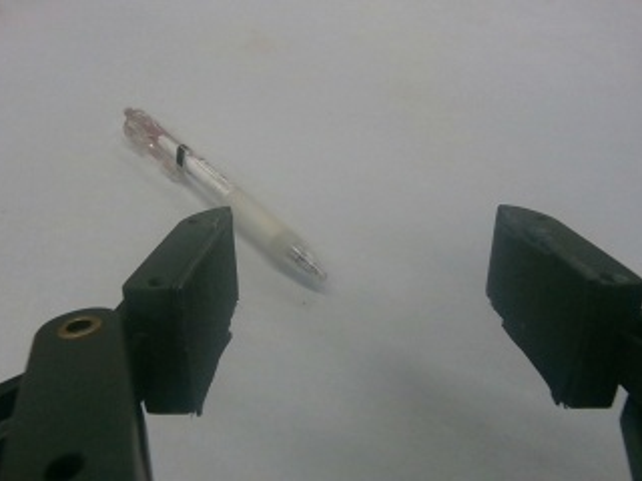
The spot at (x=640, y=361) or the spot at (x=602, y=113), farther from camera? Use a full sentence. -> Between the spot at (x=640, y=361) and the spot at (x=602, y=113), the greater distance from the camera belongs to the spot at (x=602, y=113).
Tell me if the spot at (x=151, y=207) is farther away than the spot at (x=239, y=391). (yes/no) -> yes
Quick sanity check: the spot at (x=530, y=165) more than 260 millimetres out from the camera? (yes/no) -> no
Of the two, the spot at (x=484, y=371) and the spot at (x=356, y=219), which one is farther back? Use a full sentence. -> Comparing how far the spot at (x=484, y=371) and the spot at (x=356, y=219) are from the camera, the farther is the spot at (x=356, y=219).
